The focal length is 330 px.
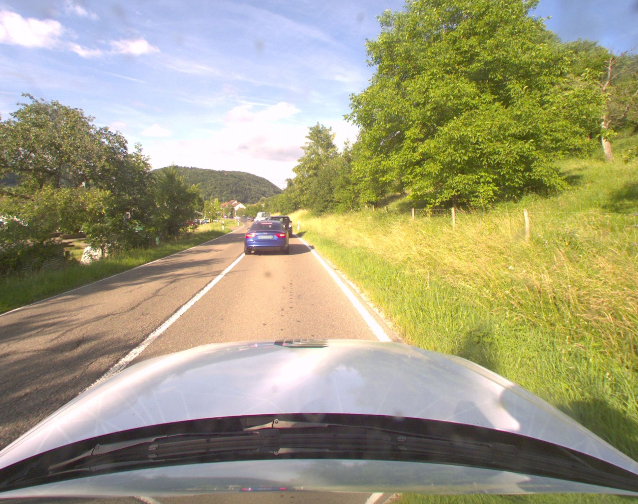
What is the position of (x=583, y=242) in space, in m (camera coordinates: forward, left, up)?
(7.00, -5.28, 0.23)

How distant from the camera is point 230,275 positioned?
8.52 metres

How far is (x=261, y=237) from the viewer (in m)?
12.5

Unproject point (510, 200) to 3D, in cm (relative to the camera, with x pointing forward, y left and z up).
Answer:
(1456, -817, 221)

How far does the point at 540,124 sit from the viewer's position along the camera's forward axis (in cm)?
1328

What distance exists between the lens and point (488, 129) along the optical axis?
1264 centimetres

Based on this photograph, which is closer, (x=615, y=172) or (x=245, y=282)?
(x=245, y=282)

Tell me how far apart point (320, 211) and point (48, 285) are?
3746cm

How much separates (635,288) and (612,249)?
3055 mm

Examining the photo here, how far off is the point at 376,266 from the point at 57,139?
562 inches

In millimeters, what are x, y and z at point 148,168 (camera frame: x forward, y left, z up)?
(17505, 9757, 4650)

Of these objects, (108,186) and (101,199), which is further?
(108,186)

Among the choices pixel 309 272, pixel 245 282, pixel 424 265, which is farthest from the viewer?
pixel 309 272

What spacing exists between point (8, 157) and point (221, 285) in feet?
35.9

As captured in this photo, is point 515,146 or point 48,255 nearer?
point 48,255

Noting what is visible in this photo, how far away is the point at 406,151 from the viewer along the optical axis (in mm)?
14713

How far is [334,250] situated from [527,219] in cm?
639

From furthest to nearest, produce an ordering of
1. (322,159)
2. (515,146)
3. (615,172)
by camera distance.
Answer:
1. (322,159)
2. (615,172)
3. (515,146)

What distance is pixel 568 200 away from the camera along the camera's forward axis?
39.9 ft

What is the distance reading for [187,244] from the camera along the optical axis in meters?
16.9

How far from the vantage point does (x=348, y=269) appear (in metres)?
8.93

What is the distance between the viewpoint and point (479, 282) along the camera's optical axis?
5595 mm

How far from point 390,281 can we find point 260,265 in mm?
4388
